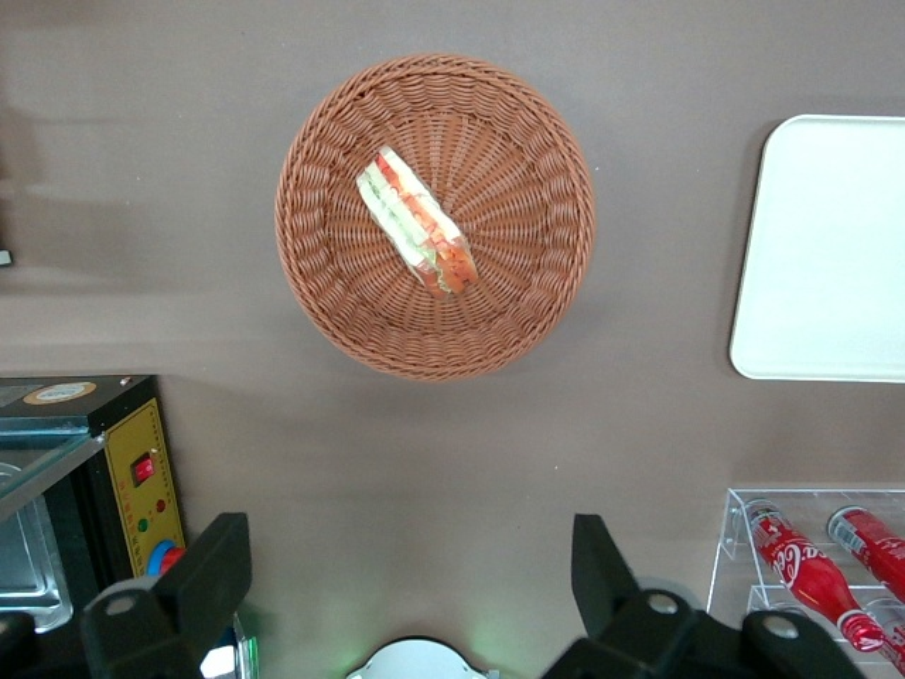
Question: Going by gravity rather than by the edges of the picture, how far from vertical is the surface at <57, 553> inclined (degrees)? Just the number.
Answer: 84

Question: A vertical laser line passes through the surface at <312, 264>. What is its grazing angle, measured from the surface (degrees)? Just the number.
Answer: 28

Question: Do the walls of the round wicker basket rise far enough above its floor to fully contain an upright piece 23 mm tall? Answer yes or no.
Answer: yes

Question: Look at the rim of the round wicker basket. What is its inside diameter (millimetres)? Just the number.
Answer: 275

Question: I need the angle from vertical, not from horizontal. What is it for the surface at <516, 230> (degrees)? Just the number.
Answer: 89

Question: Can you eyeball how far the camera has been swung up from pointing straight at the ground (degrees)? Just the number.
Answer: 16

